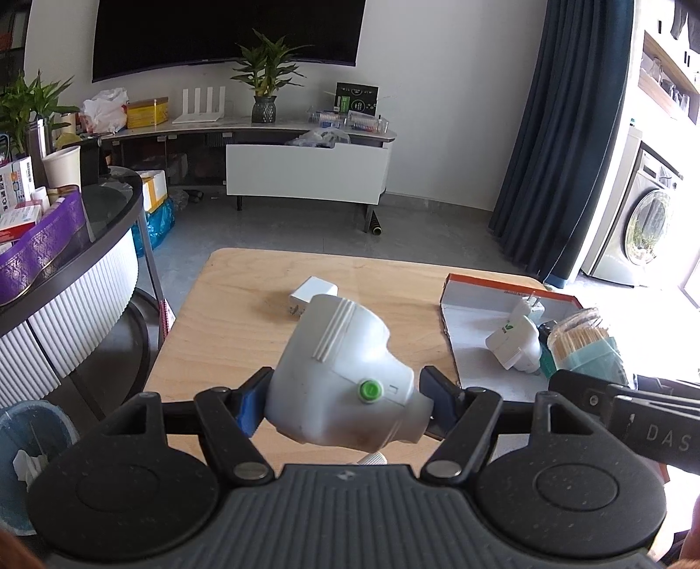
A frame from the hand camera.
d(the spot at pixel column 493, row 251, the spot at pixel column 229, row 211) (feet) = 4
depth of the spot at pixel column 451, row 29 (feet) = 4
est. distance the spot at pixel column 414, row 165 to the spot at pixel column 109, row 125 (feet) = 5
